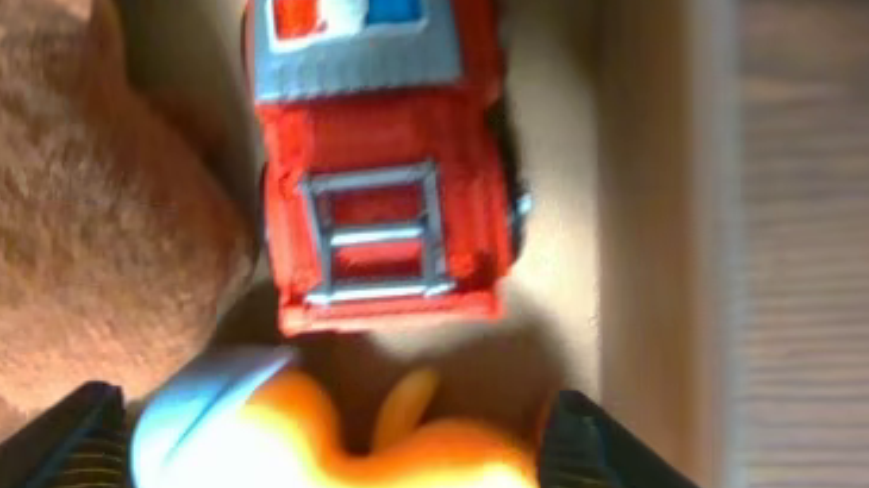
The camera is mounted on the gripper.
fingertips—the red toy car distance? roughly 8.0 centimetres
